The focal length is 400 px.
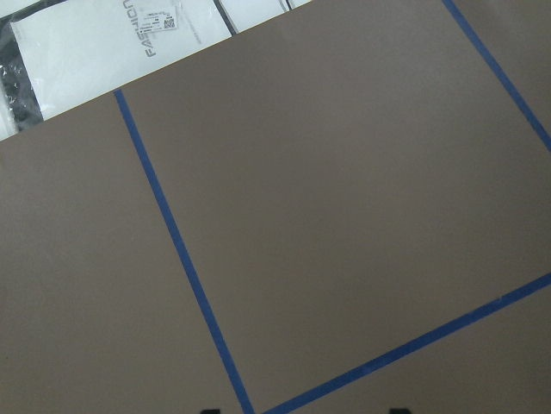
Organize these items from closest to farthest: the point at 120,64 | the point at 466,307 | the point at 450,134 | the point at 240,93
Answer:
1. the point at 466,307
2. the point at 450,134
3. the point at 240,93
4. the point at 120,64

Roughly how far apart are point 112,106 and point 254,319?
0.974 feet

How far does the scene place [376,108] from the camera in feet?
1.462

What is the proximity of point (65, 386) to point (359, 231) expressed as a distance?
335 millimetres

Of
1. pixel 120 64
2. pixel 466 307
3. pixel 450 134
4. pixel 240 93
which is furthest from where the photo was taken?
pixel 120 64

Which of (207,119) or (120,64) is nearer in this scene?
(207,119)

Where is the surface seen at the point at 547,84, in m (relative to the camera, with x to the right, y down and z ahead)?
(0.299, -0.136, 0.437)

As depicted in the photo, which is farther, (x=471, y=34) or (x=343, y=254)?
(x=471, y=34)

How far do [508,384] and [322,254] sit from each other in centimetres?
20.8

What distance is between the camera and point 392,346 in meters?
0.385

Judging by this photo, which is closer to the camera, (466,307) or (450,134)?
(466,307)

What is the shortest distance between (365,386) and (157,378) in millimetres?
203

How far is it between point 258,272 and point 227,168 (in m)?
0.120

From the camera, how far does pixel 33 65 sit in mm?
613

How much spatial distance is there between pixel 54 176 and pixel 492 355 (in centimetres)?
49.6

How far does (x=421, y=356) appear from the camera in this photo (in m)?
0.381

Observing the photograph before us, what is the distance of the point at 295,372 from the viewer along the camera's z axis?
0.387 metres

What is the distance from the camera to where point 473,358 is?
1.235ft

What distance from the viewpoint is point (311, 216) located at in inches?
16.60

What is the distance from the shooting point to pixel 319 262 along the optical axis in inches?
16.13

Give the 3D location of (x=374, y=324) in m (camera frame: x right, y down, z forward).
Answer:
(0.097, 0.112, 0.391)

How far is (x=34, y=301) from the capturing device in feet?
1.390

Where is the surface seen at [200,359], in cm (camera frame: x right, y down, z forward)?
(-7.5, 14.8, 39.6)
